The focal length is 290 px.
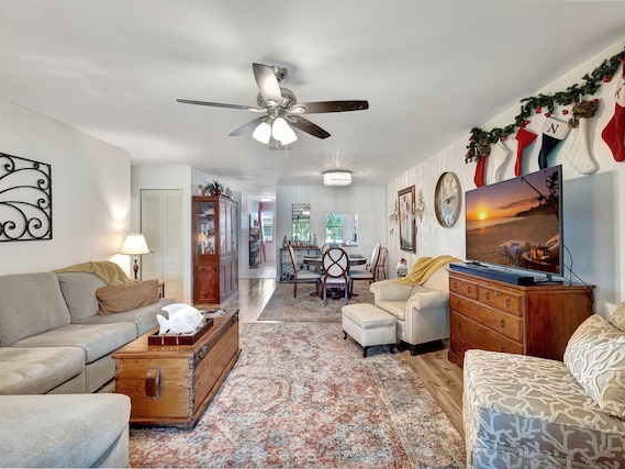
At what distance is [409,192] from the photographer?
548 cm

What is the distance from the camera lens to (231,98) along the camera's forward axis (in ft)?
8.13

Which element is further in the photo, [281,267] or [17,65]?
[281,267]

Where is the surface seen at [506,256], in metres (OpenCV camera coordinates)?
(1.58, 0.18, 2.33)

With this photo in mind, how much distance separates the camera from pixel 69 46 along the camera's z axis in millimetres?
1801

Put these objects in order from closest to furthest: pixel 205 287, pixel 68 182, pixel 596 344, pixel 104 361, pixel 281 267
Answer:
pixel 596 344 → pixel 104 361 → pixel 68 182 → pixel 205 287 → pixel 281 267

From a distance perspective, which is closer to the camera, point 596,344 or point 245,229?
point 596,344

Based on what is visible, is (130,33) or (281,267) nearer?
(130,33)

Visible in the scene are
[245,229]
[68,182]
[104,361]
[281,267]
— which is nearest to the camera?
[104,361]

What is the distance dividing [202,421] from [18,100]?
3122mm

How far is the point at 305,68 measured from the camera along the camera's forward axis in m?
2.02

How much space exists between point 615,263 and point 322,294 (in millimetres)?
4226

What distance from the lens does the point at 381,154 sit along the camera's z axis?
437 cm

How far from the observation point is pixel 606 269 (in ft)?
5.99

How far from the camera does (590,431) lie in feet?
3.95

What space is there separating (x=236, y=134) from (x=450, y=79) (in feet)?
5.76

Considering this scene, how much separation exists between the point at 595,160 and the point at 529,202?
438 millimetres

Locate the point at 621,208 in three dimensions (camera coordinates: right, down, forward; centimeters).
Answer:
(189, -16, 174)

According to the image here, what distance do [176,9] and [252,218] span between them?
9.36 meters

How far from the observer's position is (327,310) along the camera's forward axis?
4749mm

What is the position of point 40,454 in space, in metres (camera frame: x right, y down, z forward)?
(-0.99, 0.80, 1.08)

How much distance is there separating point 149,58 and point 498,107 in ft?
9.37

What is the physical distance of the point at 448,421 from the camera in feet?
6.41
